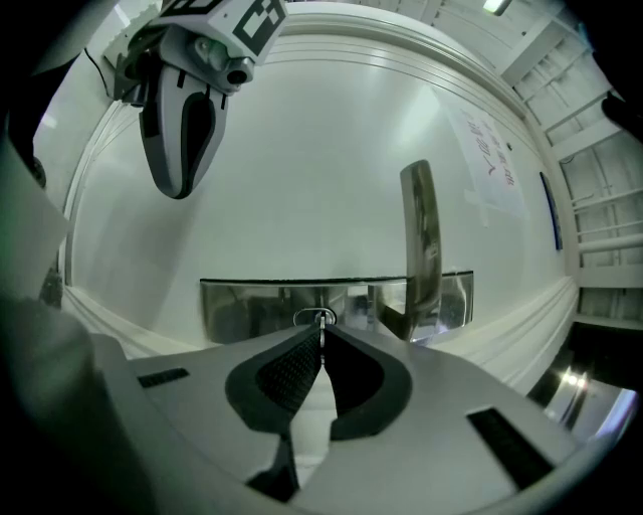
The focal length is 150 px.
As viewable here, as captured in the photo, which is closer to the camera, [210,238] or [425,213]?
[425,213]

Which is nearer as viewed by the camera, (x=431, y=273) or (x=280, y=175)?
(x=431, y=273)

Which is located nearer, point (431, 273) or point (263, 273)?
point (431, 273)

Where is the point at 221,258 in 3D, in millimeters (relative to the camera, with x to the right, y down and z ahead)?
(-104, 4, 140)

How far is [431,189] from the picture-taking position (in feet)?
0.259

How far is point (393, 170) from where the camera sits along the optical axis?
14.9cm

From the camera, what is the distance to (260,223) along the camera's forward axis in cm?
14.3

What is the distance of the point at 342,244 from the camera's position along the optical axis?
0.474 feet

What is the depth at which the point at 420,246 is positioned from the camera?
0.279ft

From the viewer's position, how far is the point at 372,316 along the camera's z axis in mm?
131

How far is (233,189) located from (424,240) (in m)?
0.179

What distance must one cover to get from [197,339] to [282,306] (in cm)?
12.0

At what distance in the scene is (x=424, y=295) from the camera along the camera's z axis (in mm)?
82

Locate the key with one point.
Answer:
(319, 320)

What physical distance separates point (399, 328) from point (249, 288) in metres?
0.138

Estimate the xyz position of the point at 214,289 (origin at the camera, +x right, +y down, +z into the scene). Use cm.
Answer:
(-10.9, 3.5, 13.2)

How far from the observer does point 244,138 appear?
144mm

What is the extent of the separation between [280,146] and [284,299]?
16.1 cm
